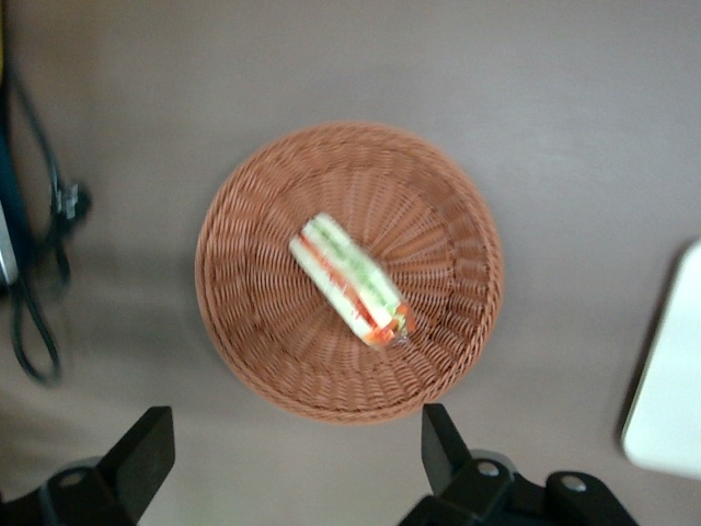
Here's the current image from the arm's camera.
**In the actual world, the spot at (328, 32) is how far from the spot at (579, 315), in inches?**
15.6 inches or so.

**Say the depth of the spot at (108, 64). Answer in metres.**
0.424 metres, roughly.

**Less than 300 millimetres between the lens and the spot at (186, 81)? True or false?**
False

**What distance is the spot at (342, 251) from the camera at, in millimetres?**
Around 384 millimetres.

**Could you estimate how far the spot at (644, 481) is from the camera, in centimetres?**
Close to 49.7 centimetres.

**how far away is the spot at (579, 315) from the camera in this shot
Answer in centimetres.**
The spot at (579, 315) sits about 46.2 centimetres away.

